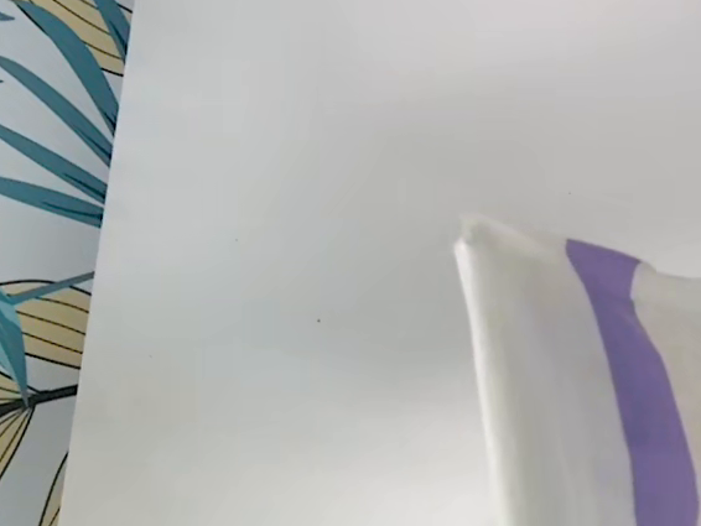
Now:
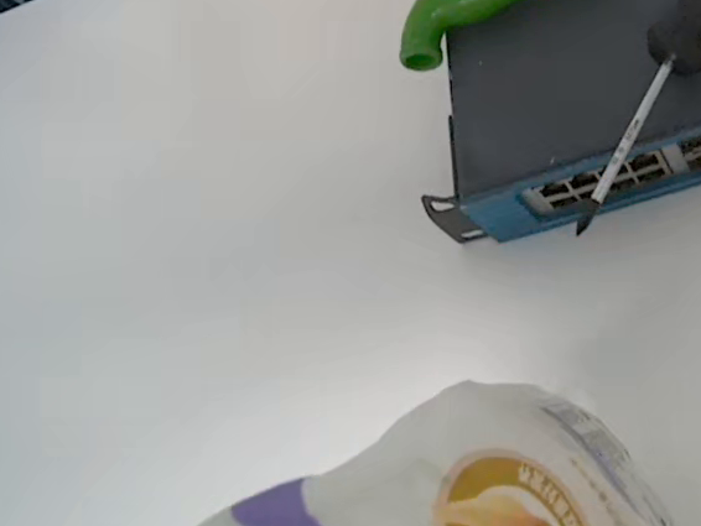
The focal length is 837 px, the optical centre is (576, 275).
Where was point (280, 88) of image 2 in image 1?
out of view
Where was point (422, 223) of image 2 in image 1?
out of view
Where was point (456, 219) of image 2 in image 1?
out of view
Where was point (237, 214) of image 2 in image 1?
out of view
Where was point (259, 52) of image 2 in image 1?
out of view
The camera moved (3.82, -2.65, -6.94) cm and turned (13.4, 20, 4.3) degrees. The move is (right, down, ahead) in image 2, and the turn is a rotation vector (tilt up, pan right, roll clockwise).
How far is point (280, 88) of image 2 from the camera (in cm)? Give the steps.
Same point in image 1: out of view, so can't triangulate
Depth by eye ≈ 49.9 cm
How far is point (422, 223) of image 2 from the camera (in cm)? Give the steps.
Same point in image 1: out of view, so can't triangulate
Depth by eye ≈ 43.2 cm
